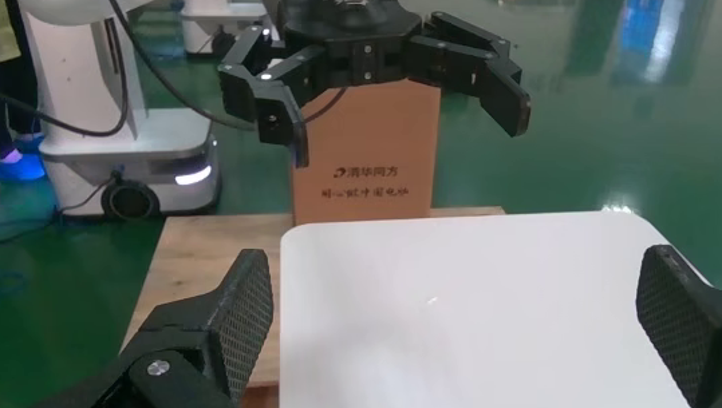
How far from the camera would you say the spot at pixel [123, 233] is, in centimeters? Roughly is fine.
208 cm from the camera.
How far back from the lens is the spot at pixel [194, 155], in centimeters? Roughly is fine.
About 217 cm.
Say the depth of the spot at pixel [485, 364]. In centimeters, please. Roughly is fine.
Its depth is about 65 cm.
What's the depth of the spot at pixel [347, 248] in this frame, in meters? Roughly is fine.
Roughly 0.86 m from the viewpoint.
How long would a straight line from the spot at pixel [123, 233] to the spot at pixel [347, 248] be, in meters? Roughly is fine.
1.46 m or so.
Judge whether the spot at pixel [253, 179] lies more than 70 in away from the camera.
Yes.
